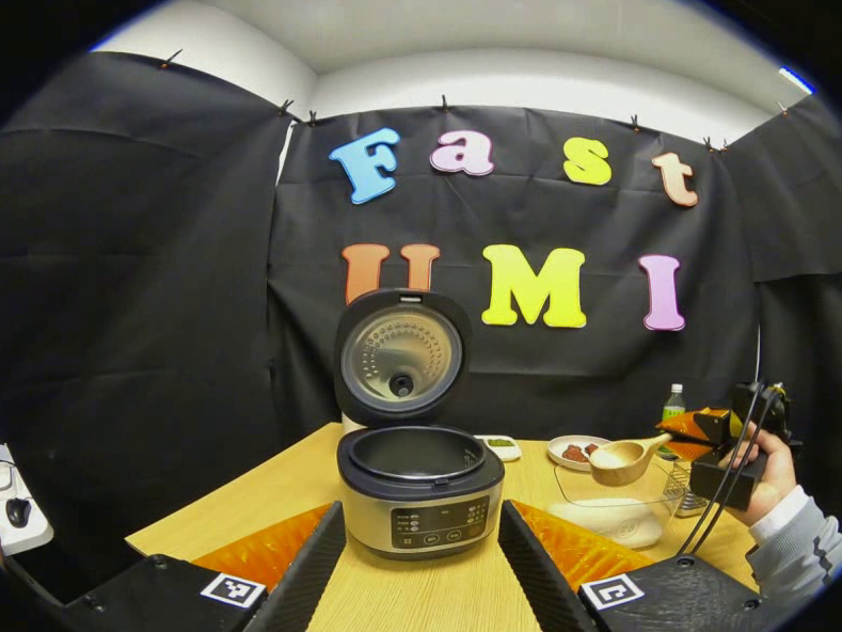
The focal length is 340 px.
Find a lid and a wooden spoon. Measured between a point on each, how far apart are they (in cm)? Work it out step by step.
Lid: at (401, 326), depth: about 49.2 cm
Wooden spoon: at (620, 461), depth: about 40.6 cm
Difference in the image plane: about 37.8 cm
Depth difference = 49.2 - 40.6 = 8.6 cm
Total distance = sqrt(difference in the image plane^2 + depth difference^2) = sqrt(37.8^2 + 8.6^2) = 38.8 cm
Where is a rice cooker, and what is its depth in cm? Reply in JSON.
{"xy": [434, 491], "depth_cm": 36.0}
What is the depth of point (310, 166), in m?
1.03
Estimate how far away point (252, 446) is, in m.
0.99
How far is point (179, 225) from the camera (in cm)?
68.6
